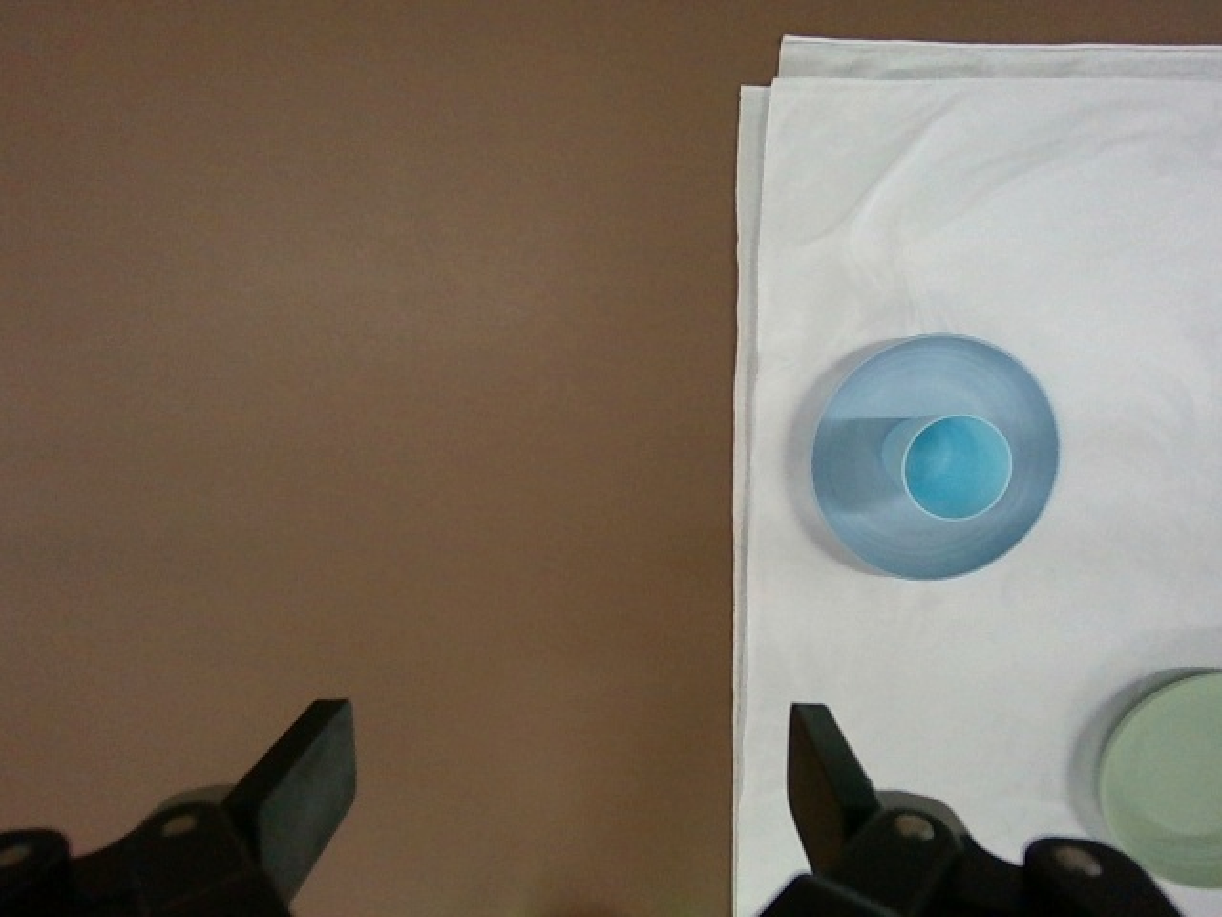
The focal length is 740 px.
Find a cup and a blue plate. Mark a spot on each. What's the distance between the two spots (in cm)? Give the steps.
Cup: pixel (951, 463), depth: about 57.4 cm
Blue plate: pixel (936, 373), depth: about 59.3 cm
Offset across the image: about 7.2 cm
Depth offset = 59.3 - 57.4 = 1.9 cm
Total distance = sqrt(offset across the image^2 + depth offset^2) = sqrt(7.2^2 + 1.9^2) = 7.4 cm
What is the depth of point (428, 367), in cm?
60.7
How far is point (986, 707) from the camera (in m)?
0.637
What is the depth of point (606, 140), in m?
0.578
